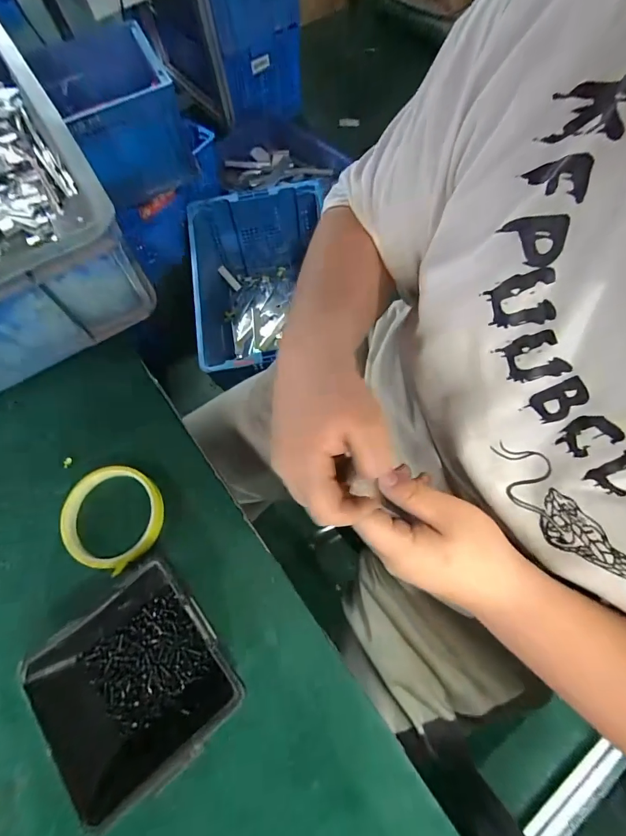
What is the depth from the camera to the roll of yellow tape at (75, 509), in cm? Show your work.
Edge pixels: (113, 465), (113, 576)
True size across the view: about 10.2 cm
Size in the image = 576 - 465 = 111 px
Focal length: about 380 px
Depth = focal length * true size / size in the image = 380 * 10.2 / 111 = 34.9 cm
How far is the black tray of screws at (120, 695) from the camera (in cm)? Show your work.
Edge pixels: (52, 757), (214, 632)
True size across the view: about 15.1 cm
Size in the image = sqrt((214 - 52)^2 + (757 - 632)^2) = 205 px
Depth = focal length * true size / size in the image = 380 * 15.1 / 205 = 28.0 cm
